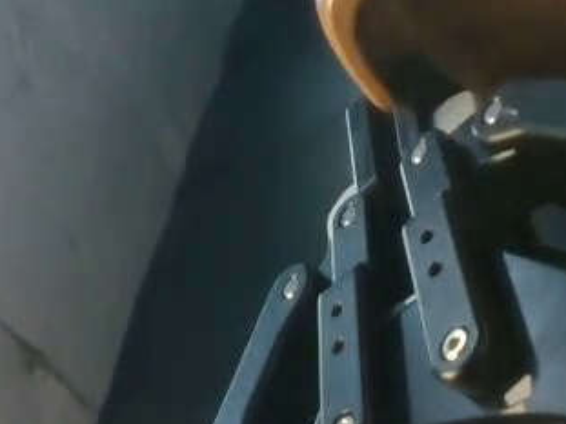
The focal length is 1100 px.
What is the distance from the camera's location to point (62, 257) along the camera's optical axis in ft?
8.357

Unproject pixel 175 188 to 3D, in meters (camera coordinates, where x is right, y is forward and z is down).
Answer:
(-0.302, 3.107, -0.066)

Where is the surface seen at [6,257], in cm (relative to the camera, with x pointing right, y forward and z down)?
(-59.8, 238.9, 9.9)

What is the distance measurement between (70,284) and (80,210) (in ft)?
0.810

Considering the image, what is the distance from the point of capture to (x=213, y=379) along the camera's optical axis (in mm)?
2228

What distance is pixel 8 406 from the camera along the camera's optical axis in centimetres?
218.1

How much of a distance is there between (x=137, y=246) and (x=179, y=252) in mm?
110

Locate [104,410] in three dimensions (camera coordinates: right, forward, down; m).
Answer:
(-0.392, 2.409, 0.436)

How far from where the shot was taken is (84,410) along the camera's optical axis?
7.740 ft

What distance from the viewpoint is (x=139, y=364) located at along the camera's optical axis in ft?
8.098

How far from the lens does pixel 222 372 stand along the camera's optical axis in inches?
87.91

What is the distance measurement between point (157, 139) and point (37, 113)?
0.485 meters

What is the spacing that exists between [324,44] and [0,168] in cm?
113.7

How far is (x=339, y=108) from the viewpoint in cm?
285.7

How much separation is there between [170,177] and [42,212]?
0.609 metres

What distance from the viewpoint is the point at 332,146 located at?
8.924ft

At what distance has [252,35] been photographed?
12.385 ft
